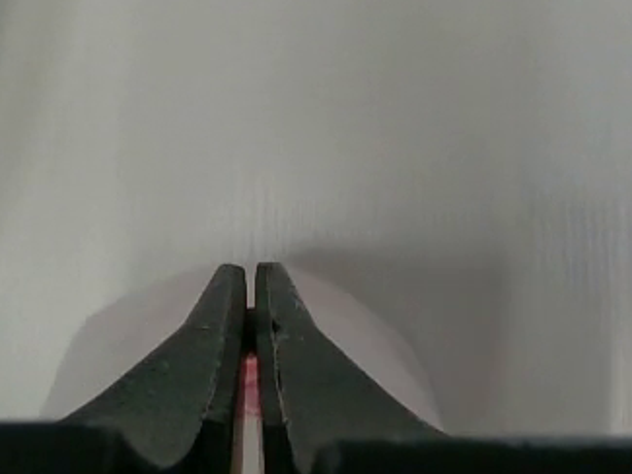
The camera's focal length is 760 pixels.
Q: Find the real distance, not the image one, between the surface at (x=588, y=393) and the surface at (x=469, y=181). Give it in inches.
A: About 3.3 inches.
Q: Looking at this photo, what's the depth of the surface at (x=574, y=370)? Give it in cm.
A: About 27.0 centimeters.
